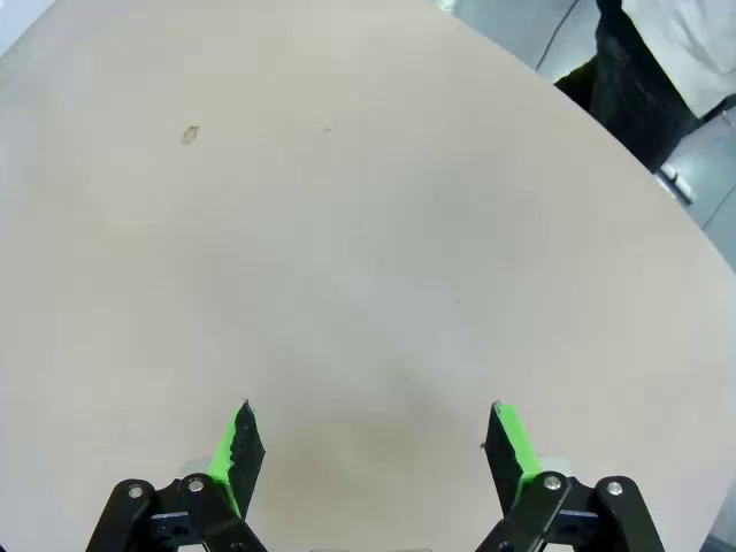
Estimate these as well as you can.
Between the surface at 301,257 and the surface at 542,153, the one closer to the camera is the surface at 301,257.
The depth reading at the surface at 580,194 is 0.299 m.
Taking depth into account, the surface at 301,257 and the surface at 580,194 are 0.221 m apart.
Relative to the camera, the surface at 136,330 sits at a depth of 0.235 m.
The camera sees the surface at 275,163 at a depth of 0.267 m.
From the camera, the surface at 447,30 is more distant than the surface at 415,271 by 0.043 m.
